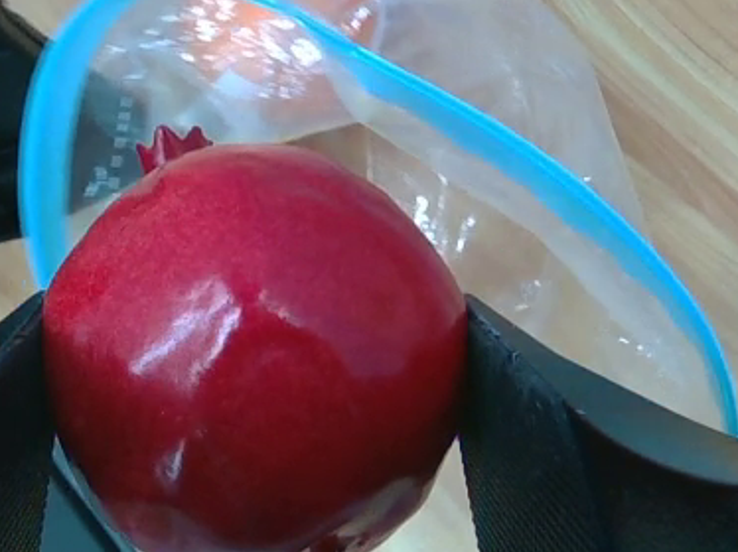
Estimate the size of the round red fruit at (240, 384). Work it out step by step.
True size ≈ 6.6 cm
Edge pixels: (130, 543), (377, 189)
Apparent size = √((377 − 130)² + (543 − 189)²) = 432 px
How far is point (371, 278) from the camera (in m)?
0.111
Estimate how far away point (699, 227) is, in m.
0.257
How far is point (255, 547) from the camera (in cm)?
10.6
